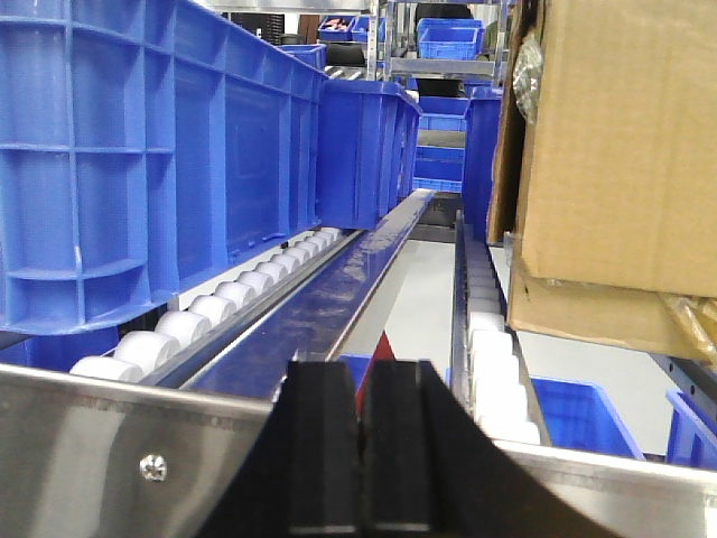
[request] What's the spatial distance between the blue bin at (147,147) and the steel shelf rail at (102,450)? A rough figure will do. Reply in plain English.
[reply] Around 0.15 m.
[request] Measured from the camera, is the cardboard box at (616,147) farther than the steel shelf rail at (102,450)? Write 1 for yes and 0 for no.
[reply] 1
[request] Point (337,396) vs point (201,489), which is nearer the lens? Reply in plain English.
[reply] Looks like point (337,396).
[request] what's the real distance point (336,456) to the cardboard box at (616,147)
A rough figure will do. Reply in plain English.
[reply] 0.25 m or so.
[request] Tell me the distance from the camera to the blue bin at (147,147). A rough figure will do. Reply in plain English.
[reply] Somewhere near 0.28 m.
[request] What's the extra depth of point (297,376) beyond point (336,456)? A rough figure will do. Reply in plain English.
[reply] Depth difference is 0.02 m.
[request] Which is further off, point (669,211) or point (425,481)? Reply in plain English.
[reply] The more distant is point (669,211).
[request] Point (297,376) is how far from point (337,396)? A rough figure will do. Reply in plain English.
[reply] They're about 0.01 m apart.
